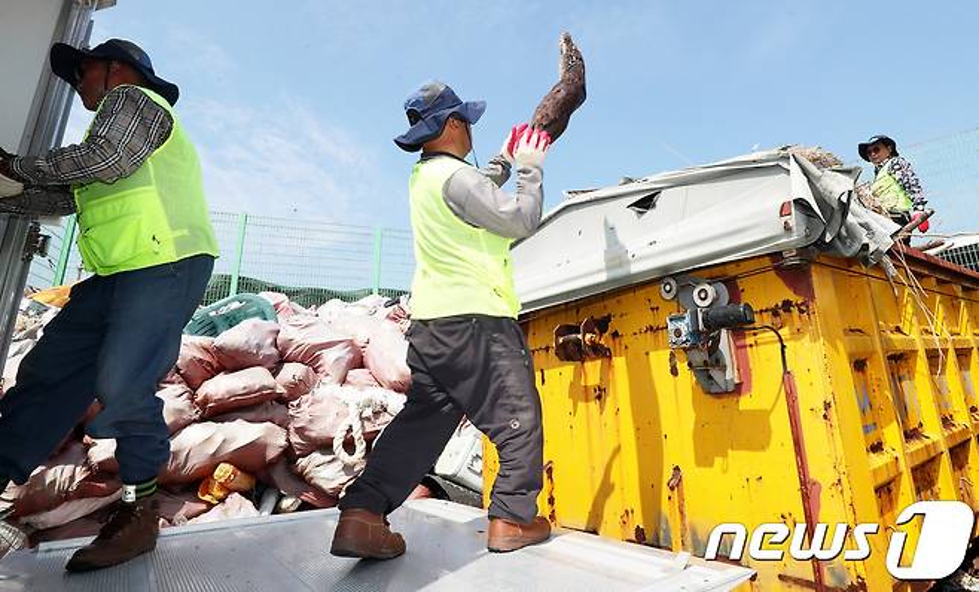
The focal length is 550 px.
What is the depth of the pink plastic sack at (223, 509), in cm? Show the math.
Endpoints: (185, 523), (259, 514)
Real size ~ 37.8 cm
Size in pixels = sqrt((259 - 185)**2 + (523 - 514)**2) = 75 px
Depth = focal length * real size / size in pixels = 550 * 37.8 / 75 = 277.2 cm
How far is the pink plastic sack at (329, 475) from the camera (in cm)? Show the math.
Endpoints: (293, 463), (357, 475)
Real size ~ 35.2 cm
Size in pixels = sqrt((357 - 293)**2 + (475 - 463)**2) = 65 px
Depth = focal length * real size / size in pixels = 550 * 35.2 / 65 = 297.8 cm
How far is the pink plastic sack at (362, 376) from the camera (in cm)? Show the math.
Endpoints: (344, 384), (381, 385)
Real size ~ 24.7 cm
Size in pixels = sqrt((381 - 344)**2 + (385 - 384)**2) = 37 px
Depth = focal length * real size / size in pixels = 550 * 24.7 / 37 = 367.2 cm
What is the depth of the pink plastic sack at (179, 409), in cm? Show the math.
Endpoints: (162, 384), (177, 432)
Real size ~ 27.2 cm
Size in pixels = sqrt((177 - 162)**2 + (432 - 384)**2) = 50 px
Depth = focal length * real size / size in pixels = 550 * 27.2 / 50 = 299.2 cm
